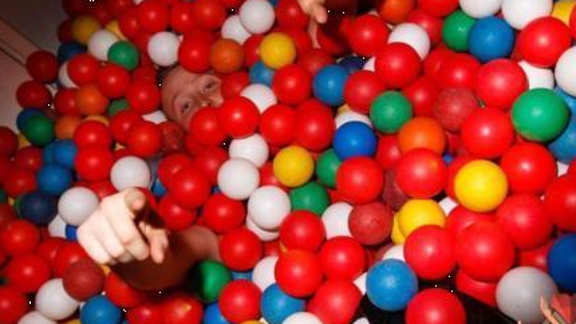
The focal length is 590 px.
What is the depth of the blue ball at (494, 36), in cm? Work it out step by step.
Edges: (467, 39), (515, 39)
True size ≈ 9.9 cm
Apparent size = 515 - 467 = 48 px
Depth = focal length · true size / apparent size = 590 · 9.9 / 48 = 121.7 cm
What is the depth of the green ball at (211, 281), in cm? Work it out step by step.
Edges: (221, 262), (197, 295)
True size ≈ 9.1 cm
Apparent size = √((221 - 197)² + (295 - 262)²) = 41 px
Depth = focal length · true size / apparent size = 590 · 9.1 / 41 = 131.0 cm
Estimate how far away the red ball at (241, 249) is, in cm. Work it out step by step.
Edges: (241, 227), (241, 271)
True size ≈ 9.9 cm
Apparent size = 271 - 227 = 44 px
Depth = focal length · true size / apparent size = 590 · 9.9 / 44 = 132.8 cm
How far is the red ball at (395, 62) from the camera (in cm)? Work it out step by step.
Edges: (374, 65), (421, 65)
True size ≈ 10.3 cm
Apparent size = 421 - 374 = 47 px
Depth = focal length · true size / apparent size = 590 · 10.3 / 47 = 129.3 cm
